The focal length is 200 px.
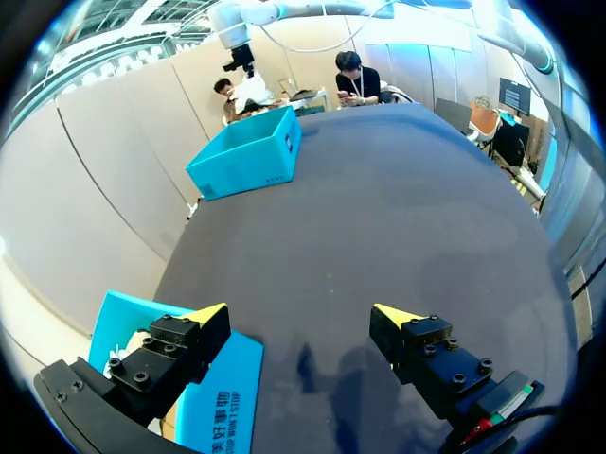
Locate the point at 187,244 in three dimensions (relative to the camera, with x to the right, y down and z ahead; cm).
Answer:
(-31.5, 3.5, 48.8)

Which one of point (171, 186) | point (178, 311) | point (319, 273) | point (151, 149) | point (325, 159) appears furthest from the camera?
point (171, 186)

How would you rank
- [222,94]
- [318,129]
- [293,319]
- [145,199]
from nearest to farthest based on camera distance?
[293,319], [318,129], [145,199], [222,94]

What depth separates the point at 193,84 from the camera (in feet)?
5.497

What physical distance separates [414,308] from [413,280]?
0.047 meters

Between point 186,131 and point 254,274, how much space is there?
2.260 meters

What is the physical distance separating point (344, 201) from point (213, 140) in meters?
0.550

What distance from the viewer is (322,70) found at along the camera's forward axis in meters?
1.755

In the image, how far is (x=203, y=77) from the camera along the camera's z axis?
5.570 feet

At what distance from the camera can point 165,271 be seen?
442 mm

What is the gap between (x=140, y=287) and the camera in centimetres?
106.5

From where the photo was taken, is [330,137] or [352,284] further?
[330,137]

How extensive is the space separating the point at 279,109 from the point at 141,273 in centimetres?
140.6

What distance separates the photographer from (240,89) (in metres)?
0.447

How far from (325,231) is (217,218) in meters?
0.315

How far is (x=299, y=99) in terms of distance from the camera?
1.617 metres

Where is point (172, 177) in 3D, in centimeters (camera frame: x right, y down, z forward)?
(-132.9, -56.2, 170.9)

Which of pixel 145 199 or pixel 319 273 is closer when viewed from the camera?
pixel 319 273

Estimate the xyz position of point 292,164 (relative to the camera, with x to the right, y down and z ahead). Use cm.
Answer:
(-2.7, -19.4, 55.4)

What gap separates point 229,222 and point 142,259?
1213mm

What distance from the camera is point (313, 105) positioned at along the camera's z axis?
81.22 inches

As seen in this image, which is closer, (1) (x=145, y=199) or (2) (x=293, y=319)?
(2) (x=293, y=319)

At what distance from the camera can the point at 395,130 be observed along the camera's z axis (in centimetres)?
61.0
